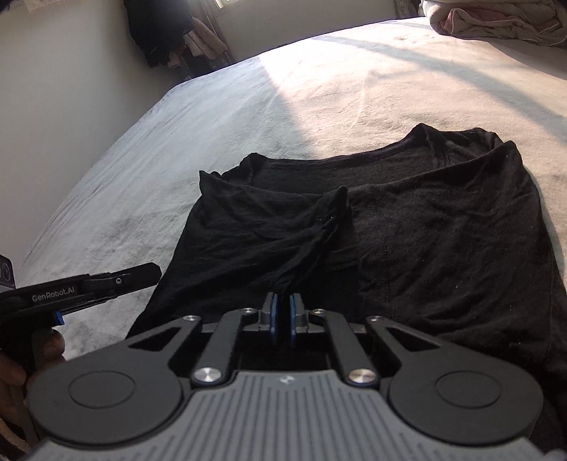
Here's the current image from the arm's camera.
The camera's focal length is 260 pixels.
Input: distance from camera to the surface at [212, 212]? Roughly is fine.
Output: approximately 0.26 meters
Input: Does the camera see the surface at [185, 296] from a shorter distance than the surface at [269, 128]? Reply YES or NO.
Output: YES
Input: Estimate the camera's range to the surface at [449, 141]. Roughly is fine.
Output: approximately 0.20 meters
Input: Now determine: the surface at [118, 56] or the surface at [114, 279], which is farther from the camera?
Output: the surface at [118, 56]
Input: What is the distance between the camera and the surface at [115, 322]? Roughly is fine.
Output: approximately 0.22 meters
Input: Any idea how far the surface at [115, 322] is from the surface at [185, 296]? Roughly is fine.
Output: approximately 0.11 meters
